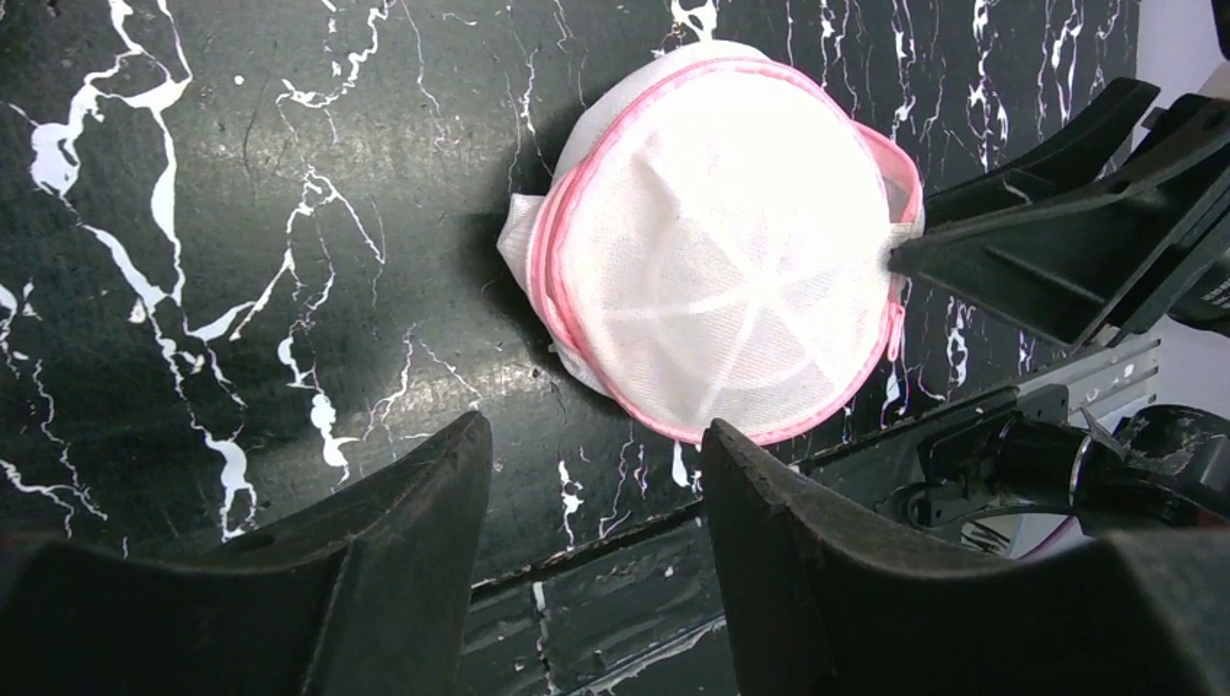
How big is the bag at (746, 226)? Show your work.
Actual size ≈ 14.6 cm
Endpoints: (604, 394), (843, 114)
Size in the image = sqrt((843 - 604)^2 + (394 - 114)^2) = 368 px
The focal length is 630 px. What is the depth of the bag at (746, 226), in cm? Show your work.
Distance = focal length * actual size / size in the image = 630 * 14.6 / 368 = 25.0 cm
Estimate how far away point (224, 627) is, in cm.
5.0
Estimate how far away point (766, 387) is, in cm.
26.5
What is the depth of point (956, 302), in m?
0.439
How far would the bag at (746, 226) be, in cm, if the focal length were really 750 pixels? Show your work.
Distance = focal length * actual size / size in the image = 750 * 14.6 / 368 = 29.8 cm
